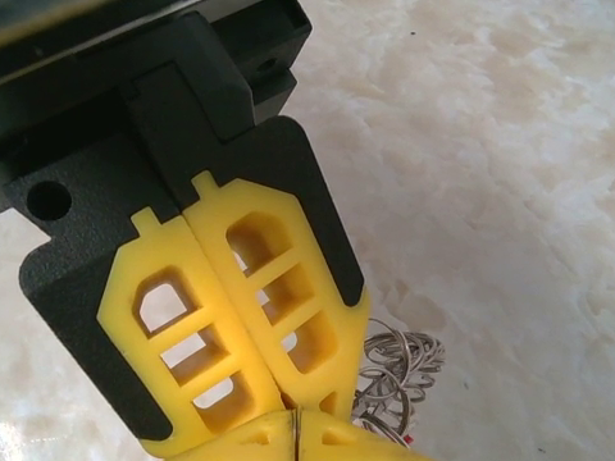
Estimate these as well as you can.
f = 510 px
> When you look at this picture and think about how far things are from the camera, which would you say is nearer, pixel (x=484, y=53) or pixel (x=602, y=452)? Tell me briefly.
Between pixel (x=484, y=53) and pixel (x=602, y=452), the one more in the foreground is pixel (x=602, y=452).
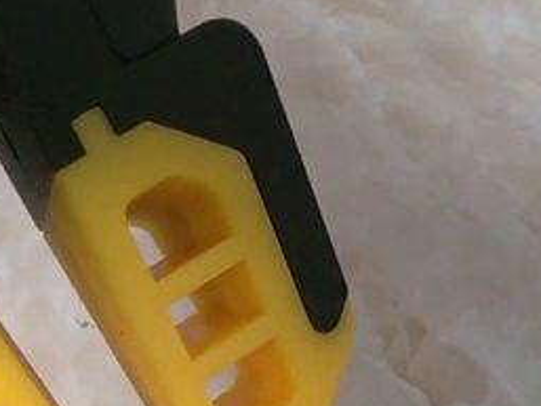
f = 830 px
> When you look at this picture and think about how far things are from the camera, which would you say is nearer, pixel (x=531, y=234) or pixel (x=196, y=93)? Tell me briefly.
Between pixel (x=531, y=234) and pixel (x=196, y=93), the one more in the foreground is pixel (x=196, y=93).
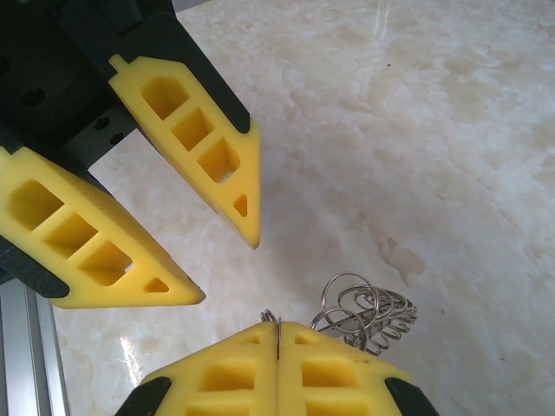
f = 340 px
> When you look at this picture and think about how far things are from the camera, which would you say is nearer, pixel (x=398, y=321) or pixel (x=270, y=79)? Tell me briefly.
Between pixel (x=398, y=321) and pixel (x=270, y=79), the one more in the foreground is pixel (x=398, y=321).
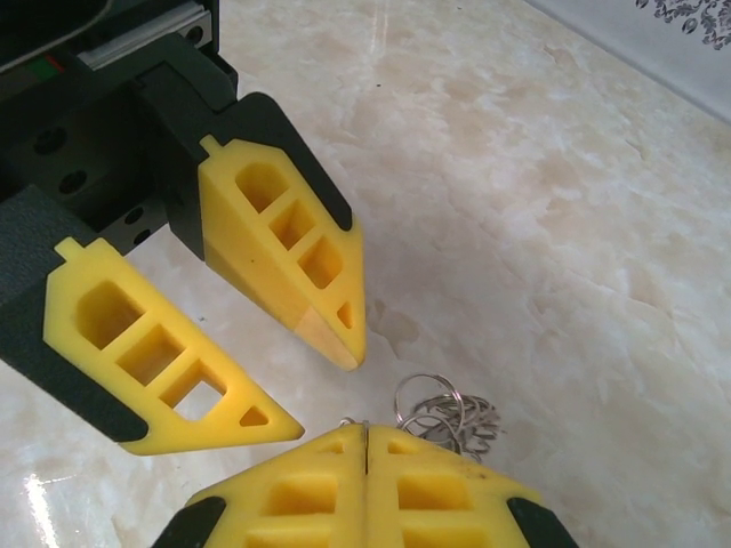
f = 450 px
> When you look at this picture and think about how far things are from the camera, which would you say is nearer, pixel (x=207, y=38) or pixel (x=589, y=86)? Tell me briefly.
Between pixel (x=207, y=38) and pixel (x=589, y=86), the one more in the foreground is pixel (x=207, y=38).
